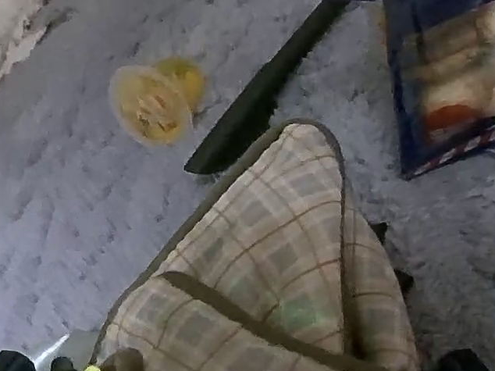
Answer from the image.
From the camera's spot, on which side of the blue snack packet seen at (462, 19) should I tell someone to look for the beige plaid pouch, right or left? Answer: left
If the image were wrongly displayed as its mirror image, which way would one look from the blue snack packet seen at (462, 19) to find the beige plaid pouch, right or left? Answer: right
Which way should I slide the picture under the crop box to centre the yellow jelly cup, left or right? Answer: right
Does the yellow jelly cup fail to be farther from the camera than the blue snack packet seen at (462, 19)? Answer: no
